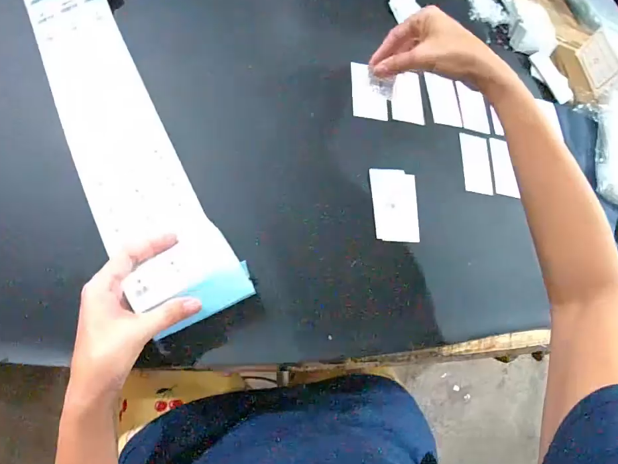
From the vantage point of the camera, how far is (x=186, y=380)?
16.17 inches

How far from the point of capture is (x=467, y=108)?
0.464 metres

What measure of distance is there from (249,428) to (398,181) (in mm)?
298

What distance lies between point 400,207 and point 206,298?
0.695ft

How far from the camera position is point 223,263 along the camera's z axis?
0.337m

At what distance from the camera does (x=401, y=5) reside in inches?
18.82

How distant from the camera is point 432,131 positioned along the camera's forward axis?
17.52 inches

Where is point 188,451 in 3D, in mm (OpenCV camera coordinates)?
(-120, 225, 361)

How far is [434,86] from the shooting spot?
46.2cm

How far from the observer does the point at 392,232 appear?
400 mm

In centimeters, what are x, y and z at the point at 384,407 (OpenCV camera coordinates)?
(9.2, 20.0, 43.7)

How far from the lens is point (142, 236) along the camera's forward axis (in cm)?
32.8

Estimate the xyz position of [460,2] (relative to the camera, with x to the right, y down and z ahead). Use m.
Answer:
(0.234, -0.344, 0.509)

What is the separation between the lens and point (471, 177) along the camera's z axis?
1.440 feet
